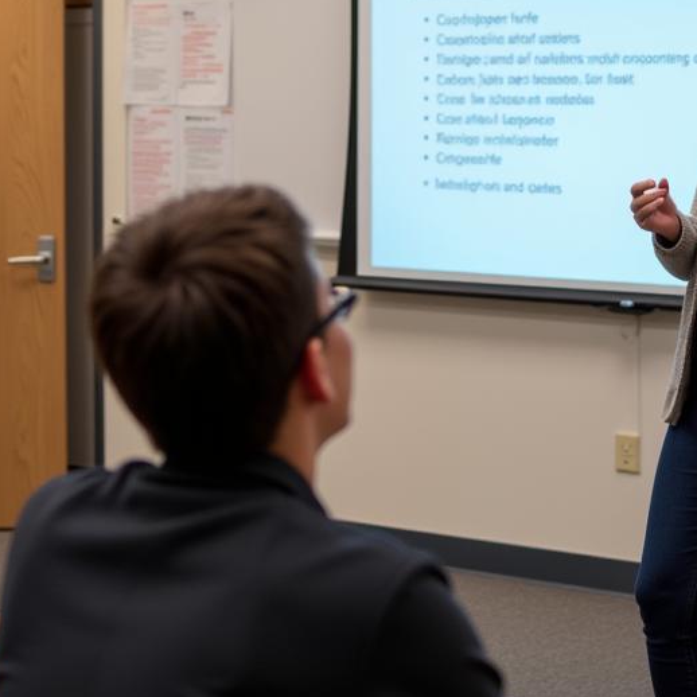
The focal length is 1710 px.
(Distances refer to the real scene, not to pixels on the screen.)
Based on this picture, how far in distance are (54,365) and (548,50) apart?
218 cm

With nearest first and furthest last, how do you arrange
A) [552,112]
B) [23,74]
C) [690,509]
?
[690,509], [552,112], [23,74]

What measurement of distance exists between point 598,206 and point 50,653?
12.8 feet

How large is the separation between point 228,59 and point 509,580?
2002 millimetres

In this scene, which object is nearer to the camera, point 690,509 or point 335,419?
point 335,419

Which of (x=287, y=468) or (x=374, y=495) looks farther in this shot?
(x=374, y=495)

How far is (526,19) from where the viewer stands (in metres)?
5.13

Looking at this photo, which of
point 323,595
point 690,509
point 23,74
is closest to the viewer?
point 323,595

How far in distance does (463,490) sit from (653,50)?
1.52 m

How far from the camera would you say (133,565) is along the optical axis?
1310 mm

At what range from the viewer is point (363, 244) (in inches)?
218

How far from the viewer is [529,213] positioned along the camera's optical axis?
5.17 metres

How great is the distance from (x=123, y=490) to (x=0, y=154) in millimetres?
4852

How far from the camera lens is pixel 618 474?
16.9 ft

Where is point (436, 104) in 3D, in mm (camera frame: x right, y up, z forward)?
(276, 764, 5329)

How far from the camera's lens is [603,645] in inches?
183

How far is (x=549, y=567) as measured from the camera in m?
5.31

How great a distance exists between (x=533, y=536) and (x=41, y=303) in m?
2.01

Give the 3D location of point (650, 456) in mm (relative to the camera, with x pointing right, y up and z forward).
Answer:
(898, -322, 5091)

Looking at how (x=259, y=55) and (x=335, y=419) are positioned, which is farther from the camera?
(x=259, y=55)

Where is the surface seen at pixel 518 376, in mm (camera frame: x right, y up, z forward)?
(529, -85, 5313)

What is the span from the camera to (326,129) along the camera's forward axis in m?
5.65

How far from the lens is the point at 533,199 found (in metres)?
5.16
